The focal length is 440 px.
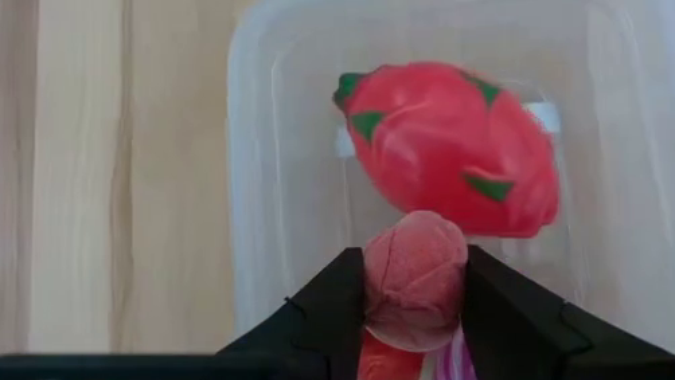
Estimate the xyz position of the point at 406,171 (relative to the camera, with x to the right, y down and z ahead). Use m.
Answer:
(0.019, -0.005, 0.119)

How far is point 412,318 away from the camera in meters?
0.091

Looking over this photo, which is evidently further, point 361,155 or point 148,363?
point 361,155

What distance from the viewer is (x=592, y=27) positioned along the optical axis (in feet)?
0.505

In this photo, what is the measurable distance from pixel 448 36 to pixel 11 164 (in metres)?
0.195

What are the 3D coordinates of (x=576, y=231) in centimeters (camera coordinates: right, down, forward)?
(8.5, 1.5, 14.8)

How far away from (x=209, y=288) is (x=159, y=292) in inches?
0.84

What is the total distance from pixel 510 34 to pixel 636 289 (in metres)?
0.103

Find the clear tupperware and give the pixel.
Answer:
(273, 108)

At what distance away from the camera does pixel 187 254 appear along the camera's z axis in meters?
0.178

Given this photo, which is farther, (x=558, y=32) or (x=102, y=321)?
(x=102, y=321)

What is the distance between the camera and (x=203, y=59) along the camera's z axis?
186 mm

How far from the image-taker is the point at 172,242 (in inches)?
7.07

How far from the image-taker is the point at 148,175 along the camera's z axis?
0.185m

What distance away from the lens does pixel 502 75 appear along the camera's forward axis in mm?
159

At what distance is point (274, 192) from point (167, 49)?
0.080 meters

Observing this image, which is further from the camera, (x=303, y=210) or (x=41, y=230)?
(x=41, y=230)

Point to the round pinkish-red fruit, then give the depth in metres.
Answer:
(416, 262), 0.093 metres

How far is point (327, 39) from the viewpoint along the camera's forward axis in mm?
175
